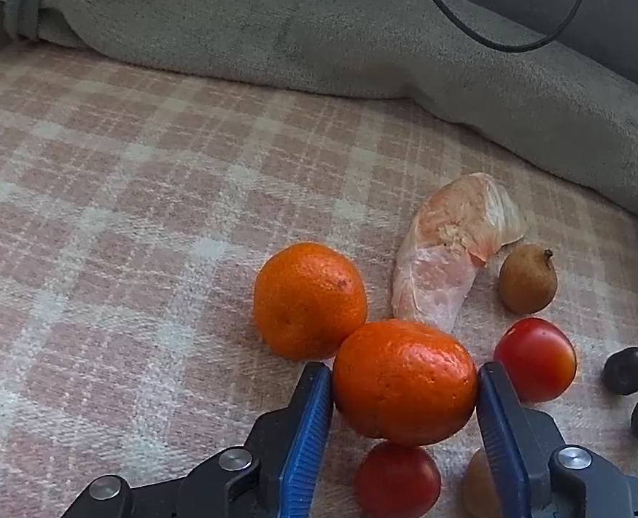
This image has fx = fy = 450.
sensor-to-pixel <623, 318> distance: 20.2 cm
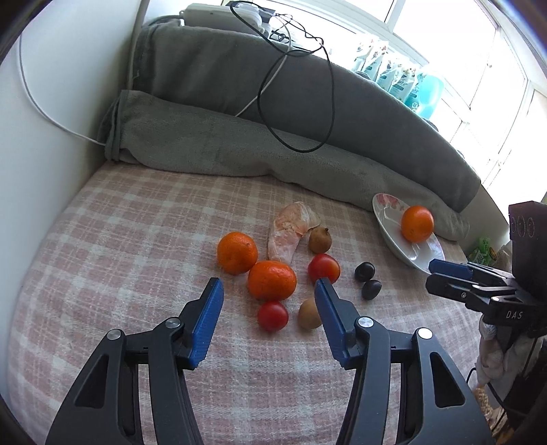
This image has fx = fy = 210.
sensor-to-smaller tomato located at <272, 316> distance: 15.2 cm
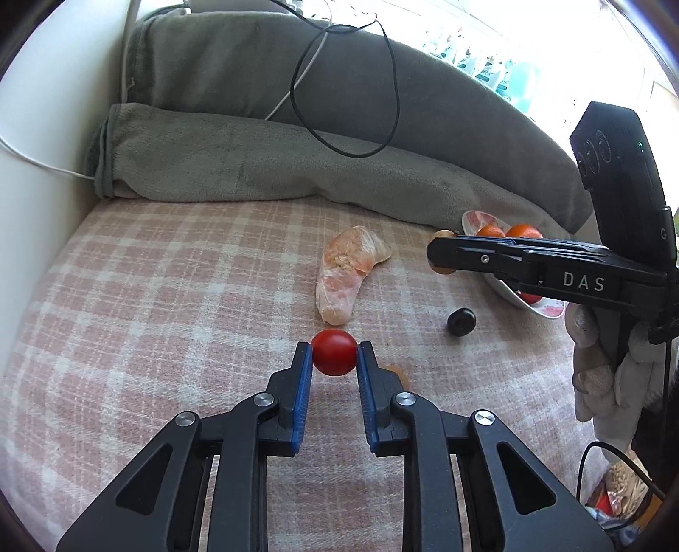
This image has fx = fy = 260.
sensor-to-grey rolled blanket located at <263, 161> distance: 22.5 cm
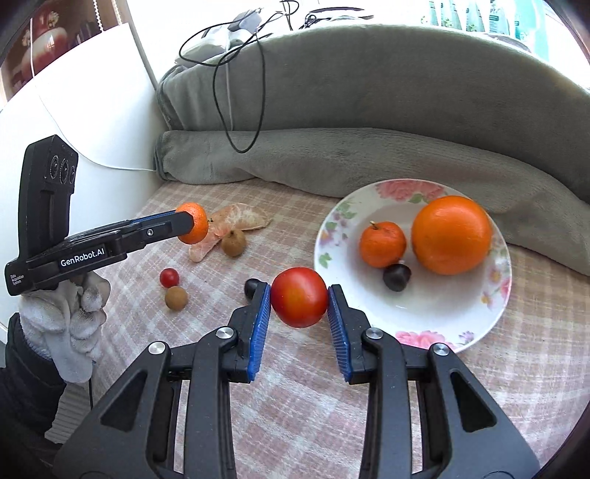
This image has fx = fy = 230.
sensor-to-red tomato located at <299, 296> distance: 10.8 cm
